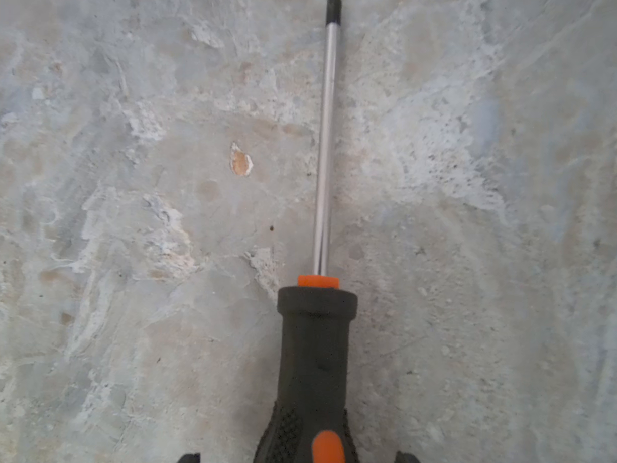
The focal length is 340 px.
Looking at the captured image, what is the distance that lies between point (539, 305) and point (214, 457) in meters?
0.117

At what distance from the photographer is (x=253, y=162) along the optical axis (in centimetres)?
12.9

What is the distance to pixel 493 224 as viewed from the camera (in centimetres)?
11.5

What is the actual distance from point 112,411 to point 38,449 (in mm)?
32

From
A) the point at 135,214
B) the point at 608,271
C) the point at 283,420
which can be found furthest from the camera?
the point at 135,214

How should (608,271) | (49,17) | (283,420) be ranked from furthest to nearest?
(49,17) → (608,271) → (283,420)

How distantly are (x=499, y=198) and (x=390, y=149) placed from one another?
39 millimetres

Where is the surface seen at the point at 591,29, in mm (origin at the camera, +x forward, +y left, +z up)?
(127, -96, 63)

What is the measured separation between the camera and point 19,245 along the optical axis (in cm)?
13.1

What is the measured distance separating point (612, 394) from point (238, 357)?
11.8 centimetres

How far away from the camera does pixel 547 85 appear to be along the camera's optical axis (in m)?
0.124

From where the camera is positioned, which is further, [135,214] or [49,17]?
[49,17]

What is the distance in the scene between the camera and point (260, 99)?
13.4 centimetres

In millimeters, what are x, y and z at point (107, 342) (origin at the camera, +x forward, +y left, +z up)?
(119, 74, -39)

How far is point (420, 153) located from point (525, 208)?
38 mm

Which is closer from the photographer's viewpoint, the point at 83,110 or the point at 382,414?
the point at 382,414

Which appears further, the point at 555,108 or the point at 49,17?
the point at 49,17

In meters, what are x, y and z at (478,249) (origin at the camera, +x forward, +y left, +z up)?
(0.114, -0.056, -0.006)

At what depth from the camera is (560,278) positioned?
4.31 inches

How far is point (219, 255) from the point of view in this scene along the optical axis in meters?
0.122

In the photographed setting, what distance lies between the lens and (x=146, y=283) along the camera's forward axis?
0.123m

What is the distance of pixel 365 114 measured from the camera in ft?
0.422

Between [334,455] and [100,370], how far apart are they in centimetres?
9.0
